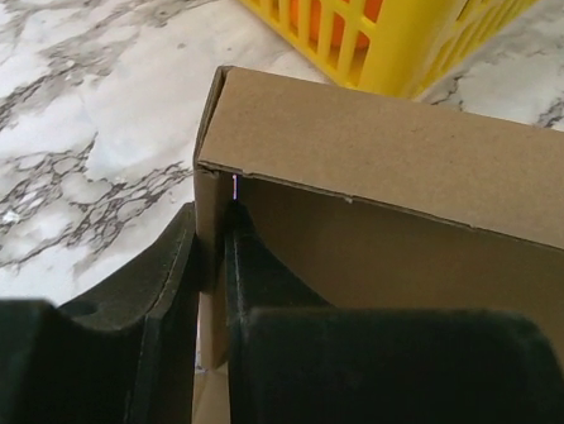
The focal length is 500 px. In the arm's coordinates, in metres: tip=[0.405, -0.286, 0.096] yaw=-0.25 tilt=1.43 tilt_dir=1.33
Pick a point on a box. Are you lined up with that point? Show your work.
Box: pixel (397, 204)
Where the gripper would land, going straight down: (214, 216)
Gap right in the picture: about 0.040 m
Gap up in the picture: about -0.023 m (measured in the arm's xy plane; from this camera angle, the point appears above the landing spot)
Picture right, in the arm's axes = (cos(yaw), sin(yaw)) = (cos(-0.25), sin(-0.25)) = (0.969, -0.247)
Picture up, in the arm's axes = (-sin(yaw), cos(yaw)) = (0.247, 0.969)
Move = gap right * picture right + gap up * picture up = 0.040 * (0.969, -0.247) + (-0.023) * (0.247, 0.969) = (0.033, -0.032) m
Target = tip + move = (0.405, -0.286) + (0.033, -0.032) = (0.438, -0.318) m
Distance to move = sqrt(0.033^2 + (-0.032)^2) = 0.046 m
Lined up (within 0.02 m)? 0.046 >= 0.02, so no
